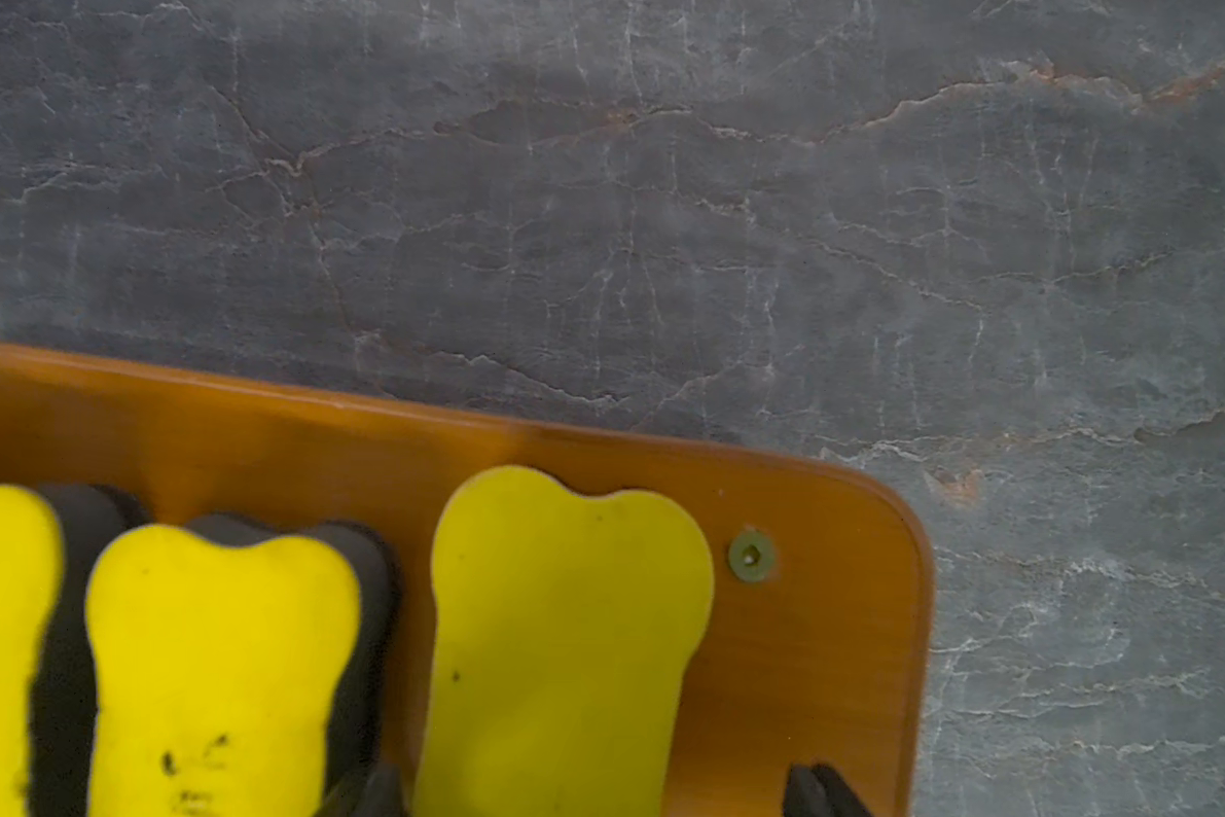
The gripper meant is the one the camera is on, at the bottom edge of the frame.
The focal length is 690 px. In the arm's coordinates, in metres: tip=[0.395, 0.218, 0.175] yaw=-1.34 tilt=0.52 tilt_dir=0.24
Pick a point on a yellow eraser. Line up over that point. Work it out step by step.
Yellow eraser: at (555, 650)
Spot straight below the gripper: (589, 813)
Offset right in the image ≈ -0.005 m
Offset up in the image ≈ 0.021 m
Image right, in the arm's axes = (cos(yaw), sin(yaw)) = (cos(-1.34), sin(-1.34)) = (0.229, -0.973)
Image up, in the arm's axes = (-sin(yaw), cos(yaw)) = (0.973, 0.229)
Move = offset right * image right + offset up * image up = -0.005 * (0.229, -0.973) + 0.021 * (0.973, 0.229) = (0.019, 0.010) m
Goal = tip + move = (0.395, 0.218) + (0.019, 0.010) = (0.414, 0.228) m
Length of the move = sqrt(0.019^2 + 0.010^2) = 0.021 m
Lined up to begin with (within 0.02 m)? 0.021 >= 0.02, so no
